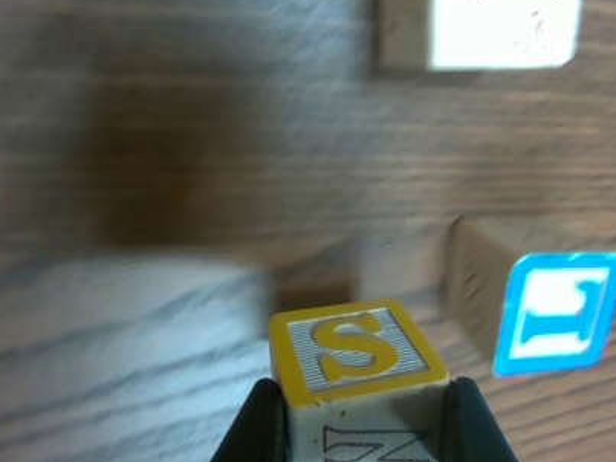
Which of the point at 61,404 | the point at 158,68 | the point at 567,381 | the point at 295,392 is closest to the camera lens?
the point at 295,392

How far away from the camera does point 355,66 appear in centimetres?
11.4

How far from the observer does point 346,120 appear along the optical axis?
11.7 cm

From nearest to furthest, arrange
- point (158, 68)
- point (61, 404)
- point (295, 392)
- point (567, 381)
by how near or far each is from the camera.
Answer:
1. point (295, 392)
2. point (158, 68)
3. point (61, 404)
4. point (567, 381)

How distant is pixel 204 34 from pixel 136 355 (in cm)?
7.7

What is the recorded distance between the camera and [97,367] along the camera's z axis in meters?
0.126

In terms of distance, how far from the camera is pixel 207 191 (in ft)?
0.384

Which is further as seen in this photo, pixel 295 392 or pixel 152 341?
pixel 152 341

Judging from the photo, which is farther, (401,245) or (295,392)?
(401,245)

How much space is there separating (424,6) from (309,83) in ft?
0.109

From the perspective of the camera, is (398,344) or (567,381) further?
(567,381)

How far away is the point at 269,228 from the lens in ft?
0.402

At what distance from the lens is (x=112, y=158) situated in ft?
0.365

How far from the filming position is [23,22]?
0.331 feet

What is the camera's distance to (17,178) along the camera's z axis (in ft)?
0.359

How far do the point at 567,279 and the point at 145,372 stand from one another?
10.5 cm

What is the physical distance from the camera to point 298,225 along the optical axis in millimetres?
124

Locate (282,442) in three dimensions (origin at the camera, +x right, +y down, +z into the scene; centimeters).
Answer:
(-0.4, 3.1, 7.3)

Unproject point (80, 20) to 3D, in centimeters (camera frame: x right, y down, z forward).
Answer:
(-4.5, -4.1, 10.2)

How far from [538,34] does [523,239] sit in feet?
0.162

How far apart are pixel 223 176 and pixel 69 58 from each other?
0.038 meters

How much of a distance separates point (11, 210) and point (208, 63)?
0.052 m

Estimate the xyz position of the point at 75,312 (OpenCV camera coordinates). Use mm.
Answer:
(-54, 19, 121)
